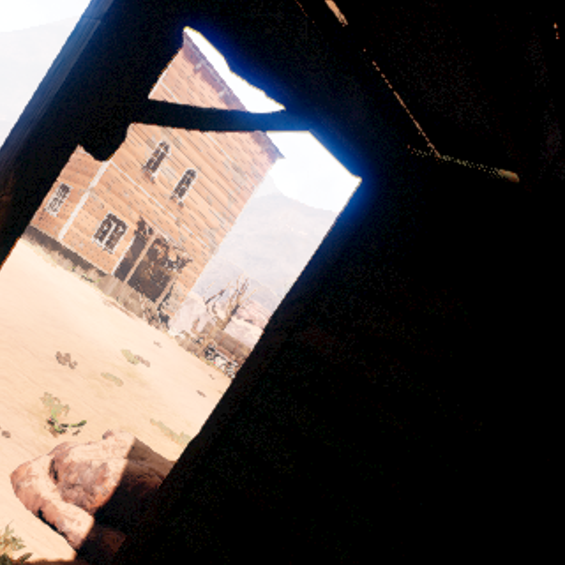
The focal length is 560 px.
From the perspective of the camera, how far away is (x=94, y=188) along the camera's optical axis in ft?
79.8

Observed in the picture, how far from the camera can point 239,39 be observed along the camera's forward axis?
2.33 m

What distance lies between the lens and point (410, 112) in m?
2.99

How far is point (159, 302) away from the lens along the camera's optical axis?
26.3 m

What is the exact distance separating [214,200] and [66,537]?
24.6 meters

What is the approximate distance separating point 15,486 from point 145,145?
21.5m

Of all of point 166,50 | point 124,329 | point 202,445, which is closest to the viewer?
point 166,50

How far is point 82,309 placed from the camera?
1688 centimetres

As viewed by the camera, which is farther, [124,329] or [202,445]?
[124,329]

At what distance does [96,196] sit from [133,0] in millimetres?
24015

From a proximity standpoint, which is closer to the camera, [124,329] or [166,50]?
[166,50]

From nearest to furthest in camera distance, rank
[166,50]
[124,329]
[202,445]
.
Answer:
[166,50], [202,445], [124,329]

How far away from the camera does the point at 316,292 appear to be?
3294 millimetres

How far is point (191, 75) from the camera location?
26305 millimetres

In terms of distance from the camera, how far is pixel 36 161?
182cm

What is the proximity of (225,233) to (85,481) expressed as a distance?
80.4 ft

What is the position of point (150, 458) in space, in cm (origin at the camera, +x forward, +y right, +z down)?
(792, -196, 259)

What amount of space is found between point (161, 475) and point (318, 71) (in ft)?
20.0

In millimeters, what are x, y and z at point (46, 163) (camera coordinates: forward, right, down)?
(1850, -792, -398)

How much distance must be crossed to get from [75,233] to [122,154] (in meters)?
4.02

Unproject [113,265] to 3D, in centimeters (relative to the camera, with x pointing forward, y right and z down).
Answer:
(2604, -802, -81)

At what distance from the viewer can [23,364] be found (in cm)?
1044
